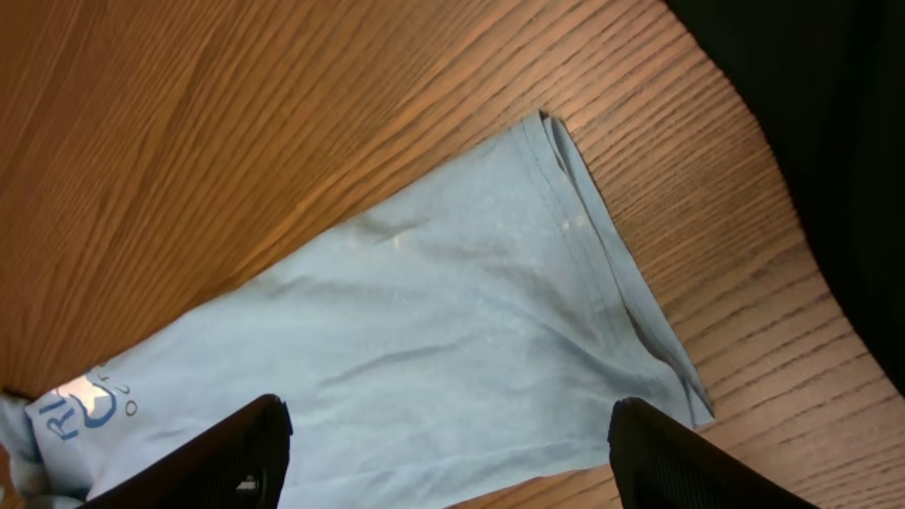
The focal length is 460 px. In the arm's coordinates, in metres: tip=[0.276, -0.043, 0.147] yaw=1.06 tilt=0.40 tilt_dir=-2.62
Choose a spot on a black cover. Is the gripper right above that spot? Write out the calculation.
Black cover: at (809, 54)
Where the gripper would land: (553, 259)
Offset right in the image ≈ 0.095 m
Offset up in the image ≈ 0.092 m
Image right, in the arm's axes = (cos(yaw), sin(yaw)) = (cos(1.06), sin(1.06)) = (0.489, 0.872)
Image up, in the arm's axes = (-sin(yaw), cos(yaw)) = (-0.872, 0.489)
Move = offset right × image right + offset up × image up = 0.095 × (0.489, 0.872) + 0.092 × (-0.872, 0.489) = (-0.034, 0.128) m
Target = tip + move = (0.276, -0.043) + (-0.034, 0.128) = (0.242, 0.085) m
Length of the move = √((-0.034)² + 0.128²) = 0.132 m
Lined up (within 0.02 m)? 0.132 ≥ 0.02, so no
